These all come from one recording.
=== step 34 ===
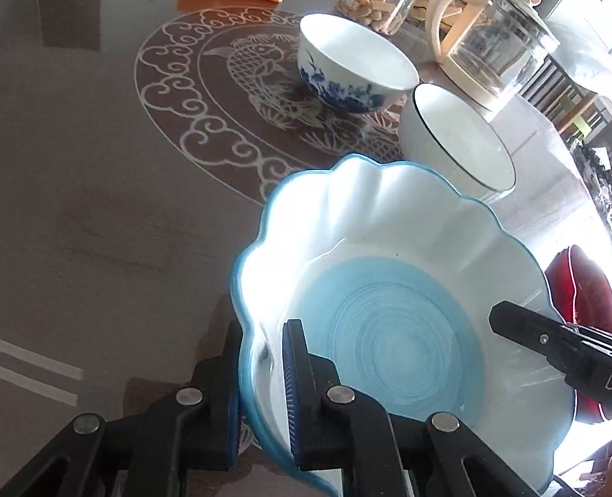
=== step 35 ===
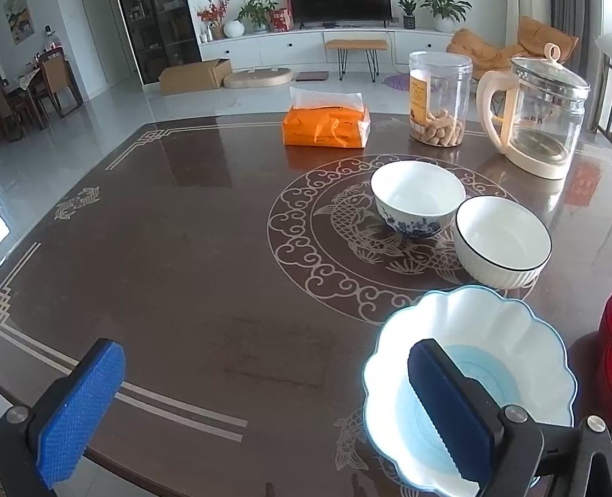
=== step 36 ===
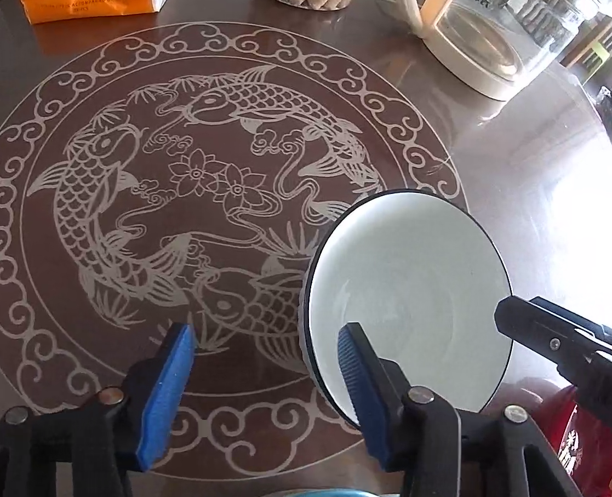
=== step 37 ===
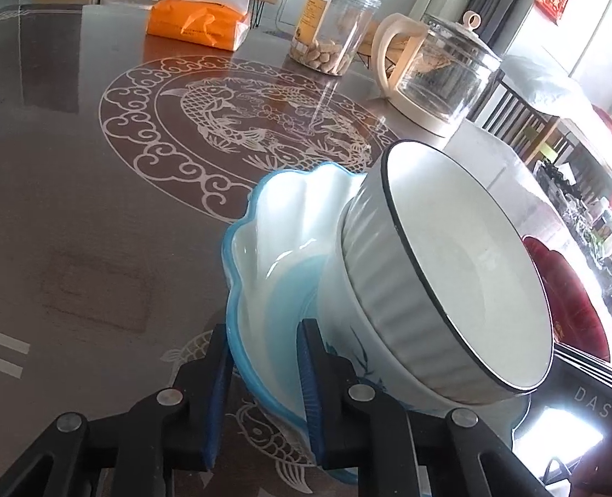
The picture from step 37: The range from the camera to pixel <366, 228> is 101 millimeters.
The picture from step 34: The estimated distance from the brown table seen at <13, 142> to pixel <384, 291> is 253 millimeters.
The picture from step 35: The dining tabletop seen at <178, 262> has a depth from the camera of 392 millimeters.
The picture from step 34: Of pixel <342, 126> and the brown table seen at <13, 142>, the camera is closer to the brown table seen at <13, 142>.
